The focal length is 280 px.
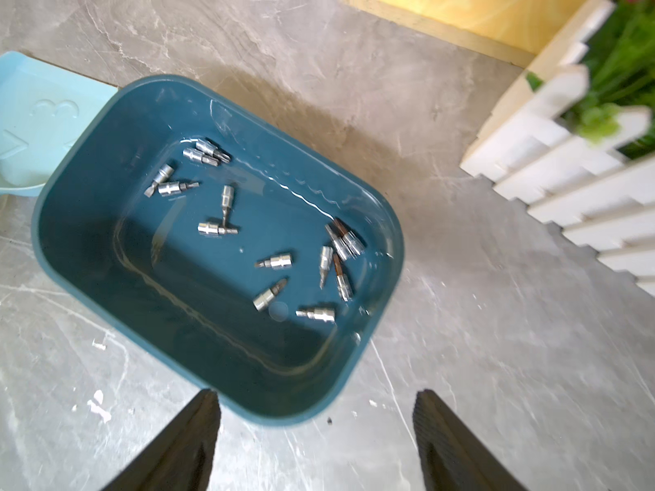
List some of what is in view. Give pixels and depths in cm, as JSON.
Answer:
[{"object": "box", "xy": [89, 238], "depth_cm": 22.8}]

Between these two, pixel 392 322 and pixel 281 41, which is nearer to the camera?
pixel 392 322

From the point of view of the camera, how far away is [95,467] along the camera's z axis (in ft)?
0.712

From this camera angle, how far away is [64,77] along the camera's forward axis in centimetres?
27.0

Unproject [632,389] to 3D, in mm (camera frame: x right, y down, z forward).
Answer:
(258, 114, 248)

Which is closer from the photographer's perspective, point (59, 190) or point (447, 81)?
point (59, 190)

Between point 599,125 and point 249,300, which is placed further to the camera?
point 249,300

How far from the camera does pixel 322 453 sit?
22.8 cm

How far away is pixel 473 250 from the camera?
10.34 inches

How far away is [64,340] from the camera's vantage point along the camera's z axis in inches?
9.15

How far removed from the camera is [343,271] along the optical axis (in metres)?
0.250

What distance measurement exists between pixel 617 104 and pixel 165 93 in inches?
11.88

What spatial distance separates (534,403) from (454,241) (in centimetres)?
14.1

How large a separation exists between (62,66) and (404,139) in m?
0.363

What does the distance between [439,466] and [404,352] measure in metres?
0.168

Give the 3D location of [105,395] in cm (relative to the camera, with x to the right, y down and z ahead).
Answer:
(-19.1, 12.0, 22.7)

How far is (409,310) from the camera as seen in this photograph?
0.251m

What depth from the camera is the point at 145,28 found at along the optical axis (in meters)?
0.288
